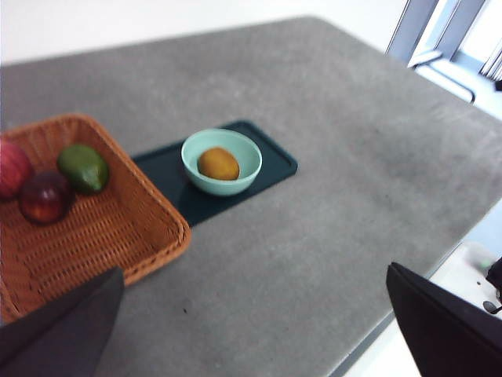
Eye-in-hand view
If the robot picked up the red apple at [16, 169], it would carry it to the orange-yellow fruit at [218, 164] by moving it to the right in the frame.
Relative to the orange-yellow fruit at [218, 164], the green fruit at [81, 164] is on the left in the image.
